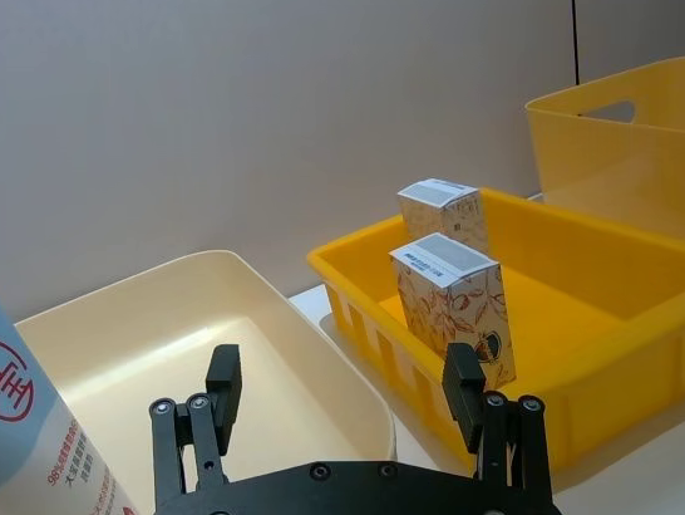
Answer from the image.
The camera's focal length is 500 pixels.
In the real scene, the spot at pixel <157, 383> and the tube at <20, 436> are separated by 23.0 centimetres, point to point.
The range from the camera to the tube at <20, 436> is 19.0 centimetres.
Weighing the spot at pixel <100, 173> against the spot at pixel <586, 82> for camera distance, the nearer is the spot at pixel <100, 173>.
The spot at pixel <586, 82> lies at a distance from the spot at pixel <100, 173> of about 53.6 centimetres.
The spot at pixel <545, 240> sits 39.1 centimetres from the camera.
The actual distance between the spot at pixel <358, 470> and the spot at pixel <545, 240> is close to 31.5 centimetres.
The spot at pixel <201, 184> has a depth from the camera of 44.9 centimetres.
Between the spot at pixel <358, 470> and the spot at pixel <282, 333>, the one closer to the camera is the spot at pixel <358, 470>.
